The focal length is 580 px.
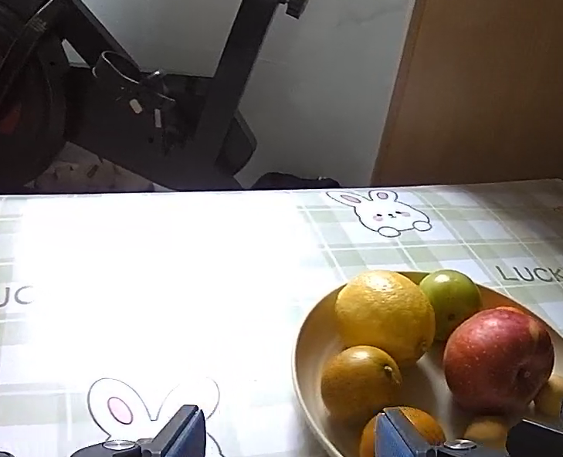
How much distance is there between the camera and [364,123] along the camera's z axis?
142.6cm

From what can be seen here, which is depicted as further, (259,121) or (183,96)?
(259,121)

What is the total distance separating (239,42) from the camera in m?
0.991

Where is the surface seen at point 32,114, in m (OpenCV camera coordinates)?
(-0.522, -0.248, 1.127)

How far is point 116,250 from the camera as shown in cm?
41.3

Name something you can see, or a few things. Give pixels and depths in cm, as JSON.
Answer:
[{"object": "exercise bike", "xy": [114, 72], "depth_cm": 85.0}, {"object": "plate", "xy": [303, 378], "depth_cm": 30.2}]

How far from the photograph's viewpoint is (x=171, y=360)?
32.9cm

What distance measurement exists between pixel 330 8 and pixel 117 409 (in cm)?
117.1

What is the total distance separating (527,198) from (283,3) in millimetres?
571

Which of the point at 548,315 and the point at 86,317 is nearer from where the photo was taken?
the point at 86,317

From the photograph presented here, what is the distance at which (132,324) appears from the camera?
35.0cm

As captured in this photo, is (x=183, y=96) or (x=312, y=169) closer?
(x=183, y=96)

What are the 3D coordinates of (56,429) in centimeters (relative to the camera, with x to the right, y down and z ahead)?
(-11.8, 10.3, 27.3)

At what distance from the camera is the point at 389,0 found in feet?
4.106

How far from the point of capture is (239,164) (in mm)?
1156

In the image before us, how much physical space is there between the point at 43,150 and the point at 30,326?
3.062ft

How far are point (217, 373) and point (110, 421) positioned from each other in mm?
70

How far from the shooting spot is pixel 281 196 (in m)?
0.518
